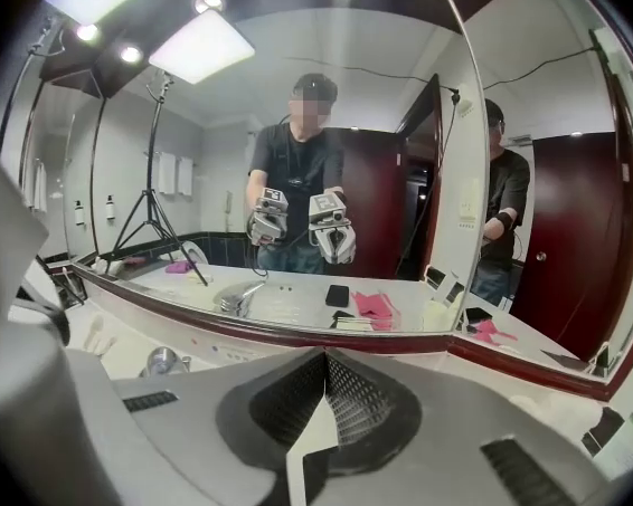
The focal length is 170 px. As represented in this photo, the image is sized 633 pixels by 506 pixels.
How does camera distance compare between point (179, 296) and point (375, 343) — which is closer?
point (375, 343)

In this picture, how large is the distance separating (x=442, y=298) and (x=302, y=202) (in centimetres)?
73.6

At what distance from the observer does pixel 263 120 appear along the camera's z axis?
4.799 ft

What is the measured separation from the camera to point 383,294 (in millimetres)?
638

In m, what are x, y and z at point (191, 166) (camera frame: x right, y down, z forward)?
(-1.267, -0.876, 1.412)

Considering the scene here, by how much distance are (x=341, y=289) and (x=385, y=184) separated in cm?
113.0

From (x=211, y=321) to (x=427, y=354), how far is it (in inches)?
14.78

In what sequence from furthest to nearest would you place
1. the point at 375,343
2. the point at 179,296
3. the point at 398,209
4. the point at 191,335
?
1. the point at 398,209
2. the point at 179,296
3. the point at 191,335
4. the point at 375,343

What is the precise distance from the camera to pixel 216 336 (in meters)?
0.264

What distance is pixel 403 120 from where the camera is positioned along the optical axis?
3.492ft

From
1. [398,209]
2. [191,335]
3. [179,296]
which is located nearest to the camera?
[191,335]

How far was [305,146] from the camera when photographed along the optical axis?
0.695 metres

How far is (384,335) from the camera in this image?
0.230 meters

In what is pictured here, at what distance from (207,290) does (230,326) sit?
18.57 inches

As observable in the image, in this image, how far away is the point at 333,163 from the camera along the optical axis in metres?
0.702

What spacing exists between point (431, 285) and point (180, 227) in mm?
2098

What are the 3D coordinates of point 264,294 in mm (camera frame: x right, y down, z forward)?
(-203, 160, 632)

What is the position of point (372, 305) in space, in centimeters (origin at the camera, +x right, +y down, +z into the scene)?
(19.5, 18.2, 54.6)

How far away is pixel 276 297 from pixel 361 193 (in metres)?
1.163

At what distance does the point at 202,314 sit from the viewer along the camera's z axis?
0.867ft

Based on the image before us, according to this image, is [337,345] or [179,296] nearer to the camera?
[337,345]

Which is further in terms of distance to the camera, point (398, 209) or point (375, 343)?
point (398, 209)

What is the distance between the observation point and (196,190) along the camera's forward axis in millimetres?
1574
